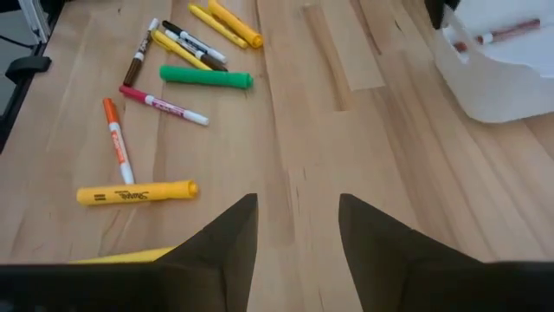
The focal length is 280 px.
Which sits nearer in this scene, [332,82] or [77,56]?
[332,82]

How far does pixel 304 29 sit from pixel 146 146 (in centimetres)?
26.1

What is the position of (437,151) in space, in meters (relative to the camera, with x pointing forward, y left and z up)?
(0.283, -0.165, 0.006)

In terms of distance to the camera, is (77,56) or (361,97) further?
(77,56)

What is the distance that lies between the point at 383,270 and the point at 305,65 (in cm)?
32.1

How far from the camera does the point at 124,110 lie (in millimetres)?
350

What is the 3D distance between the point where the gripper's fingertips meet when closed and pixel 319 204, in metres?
0.16

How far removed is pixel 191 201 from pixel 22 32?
1.453 ft

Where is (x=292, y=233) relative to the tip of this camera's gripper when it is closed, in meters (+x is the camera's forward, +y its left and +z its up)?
(0.148, -0.005, -0.051)

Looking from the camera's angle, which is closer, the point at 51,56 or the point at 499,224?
the point at 499,224

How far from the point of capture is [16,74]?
1.310 ft

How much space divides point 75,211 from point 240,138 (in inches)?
7.32

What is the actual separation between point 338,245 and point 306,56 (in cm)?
24.0

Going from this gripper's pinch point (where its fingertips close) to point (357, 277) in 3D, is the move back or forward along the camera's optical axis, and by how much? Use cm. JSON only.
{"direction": "back", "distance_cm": 2.0}

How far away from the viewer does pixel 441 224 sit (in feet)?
0.82

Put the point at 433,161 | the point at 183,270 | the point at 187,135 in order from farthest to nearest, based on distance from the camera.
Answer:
the point at 187,135
the point at 433,161
the point at 183,270

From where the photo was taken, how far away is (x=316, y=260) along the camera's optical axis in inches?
9.60

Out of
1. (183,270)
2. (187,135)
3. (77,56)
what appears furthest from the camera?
(77,56)

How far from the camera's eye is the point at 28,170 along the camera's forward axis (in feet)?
1.05

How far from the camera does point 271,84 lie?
13.67 inches

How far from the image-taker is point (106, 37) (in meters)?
0.43

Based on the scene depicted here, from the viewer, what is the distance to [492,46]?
1.091ft

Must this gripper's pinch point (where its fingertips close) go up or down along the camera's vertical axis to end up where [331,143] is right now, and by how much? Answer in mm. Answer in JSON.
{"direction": "up", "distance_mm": 34}

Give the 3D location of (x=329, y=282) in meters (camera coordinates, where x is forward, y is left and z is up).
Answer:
(0.235, -0.046, -0.104)

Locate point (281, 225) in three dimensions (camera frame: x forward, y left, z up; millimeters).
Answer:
(261, -7, -63)

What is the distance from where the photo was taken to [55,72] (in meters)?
0.40

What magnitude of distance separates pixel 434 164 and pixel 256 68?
0.24m
